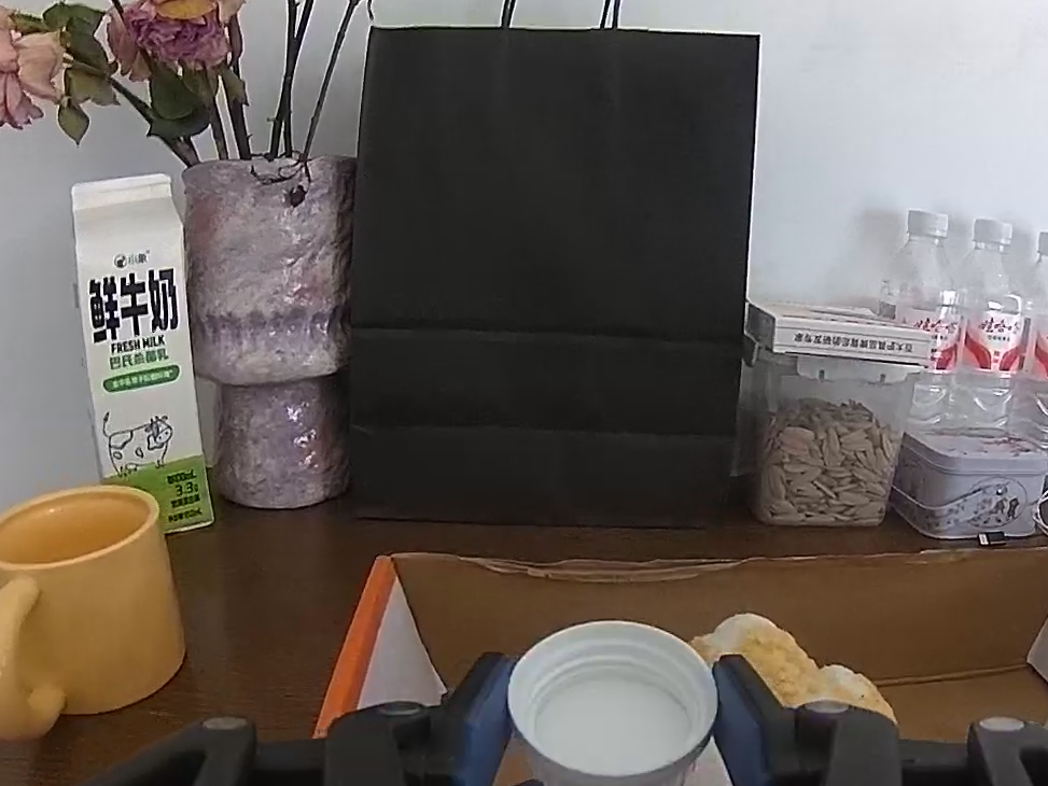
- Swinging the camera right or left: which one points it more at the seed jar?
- right
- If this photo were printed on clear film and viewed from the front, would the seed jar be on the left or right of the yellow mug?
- right
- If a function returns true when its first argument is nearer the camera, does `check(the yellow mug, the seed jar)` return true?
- yes
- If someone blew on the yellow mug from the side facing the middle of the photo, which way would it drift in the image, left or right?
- left
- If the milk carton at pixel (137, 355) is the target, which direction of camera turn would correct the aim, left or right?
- left
